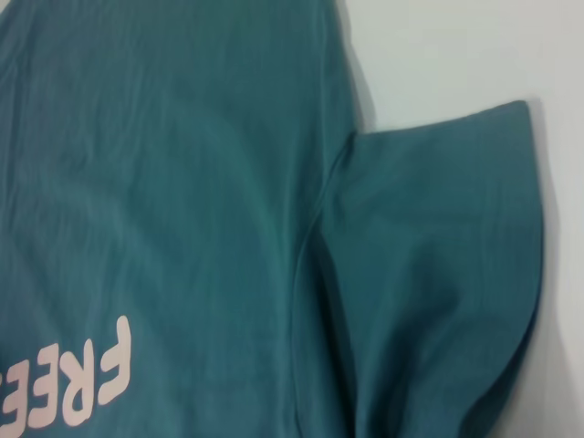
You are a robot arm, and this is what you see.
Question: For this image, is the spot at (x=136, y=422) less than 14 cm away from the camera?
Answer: No

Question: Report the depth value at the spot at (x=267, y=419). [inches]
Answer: 9.9 in

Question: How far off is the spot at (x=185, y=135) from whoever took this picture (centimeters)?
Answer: 36.0 cm

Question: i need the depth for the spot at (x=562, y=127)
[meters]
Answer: 0.210 m

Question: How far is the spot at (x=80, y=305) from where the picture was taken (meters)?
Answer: 0.378 m

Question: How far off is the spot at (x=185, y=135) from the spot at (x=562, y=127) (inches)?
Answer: 9.0 in

